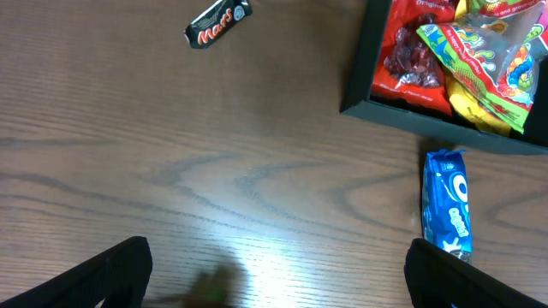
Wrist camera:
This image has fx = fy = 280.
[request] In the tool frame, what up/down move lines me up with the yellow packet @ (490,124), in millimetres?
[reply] 30 millimetres down
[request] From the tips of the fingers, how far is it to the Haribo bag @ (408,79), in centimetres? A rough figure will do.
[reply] 27 centimetres
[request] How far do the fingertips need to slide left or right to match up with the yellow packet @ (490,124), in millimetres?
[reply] 234 millimetres to the right
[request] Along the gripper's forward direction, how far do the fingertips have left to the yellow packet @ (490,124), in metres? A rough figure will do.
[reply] 0.21 metres
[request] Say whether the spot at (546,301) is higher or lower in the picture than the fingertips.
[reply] lower
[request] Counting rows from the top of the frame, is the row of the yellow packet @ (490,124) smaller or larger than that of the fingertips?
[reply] smaller
